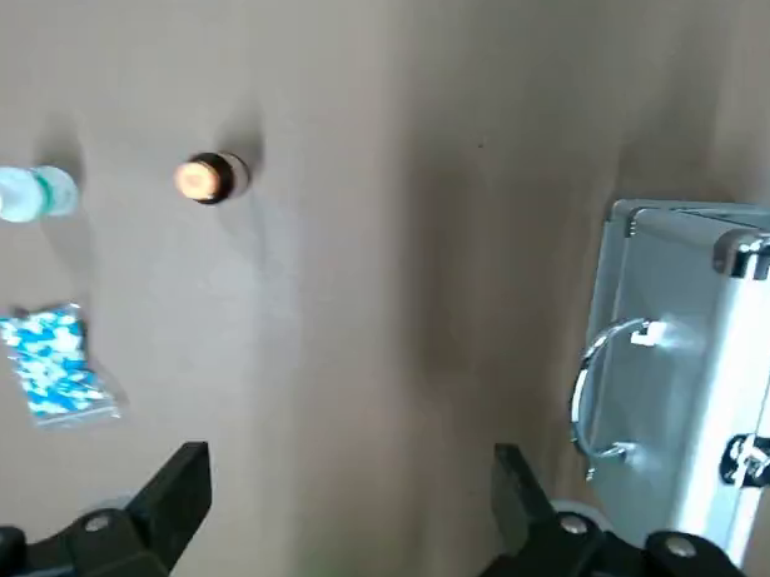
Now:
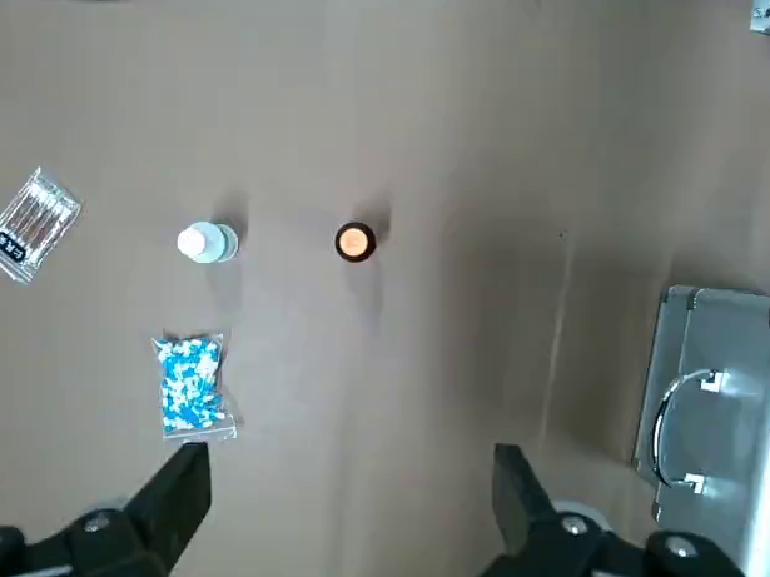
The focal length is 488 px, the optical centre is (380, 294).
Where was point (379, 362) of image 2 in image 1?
[273, 318]
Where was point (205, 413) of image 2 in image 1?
[78, 394]
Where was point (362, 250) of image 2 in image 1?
[209, 191]
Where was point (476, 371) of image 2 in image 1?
[388, 319]
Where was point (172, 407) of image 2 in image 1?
[36, 391]
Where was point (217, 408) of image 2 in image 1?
[91, 387]
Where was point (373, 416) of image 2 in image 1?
[275, 379]
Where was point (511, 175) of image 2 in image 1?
[412, 73]
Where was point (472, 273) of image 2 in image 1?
[373, 203]
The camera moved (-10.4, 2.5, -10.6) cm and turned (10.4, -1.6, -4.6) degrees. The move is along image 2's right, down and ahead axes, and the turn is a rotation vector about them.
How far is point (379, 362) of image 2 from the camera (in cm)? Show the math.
Match in image 1: (273, 318)
Lens distortion: small
Without the rotation = (273, 318) rotated by (-10.4, 1.6, 4.6) degrees = (280, 400)
Disparity in x = 280 - 379 = -99 px
Pixels from centre = 280 - 380 = -100 px
Depth = (focal length * move right - pixels from centre * move ahead) / disparity = (488 * (-10.4) - (-100) * (-10.6)) / (-99) = (-5075.2 - 1060) / (-99) = -6135.2 / (-99) = 62.0 cm
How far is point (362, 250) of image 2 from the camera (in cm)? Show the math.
Match in image 1: (209, 191)
Lens distortion: small
Without the rotation = (209, 191) rotated by (-10.4, 1.6, 4.6) degrees = (233, 269)
Disparity in x = 233 - 362 = -129 px
Pixels from centre = 233 - 380 = -147 px
Depth = (focal length * move right - pixels from centre * move ahead) / disparity = (488 * (-10.4) - (-147) * (-10.6)) / (-129) = (-5075.2 - 1558.2) / (-129) = -6633.4 / (-129) = 51.4 cm
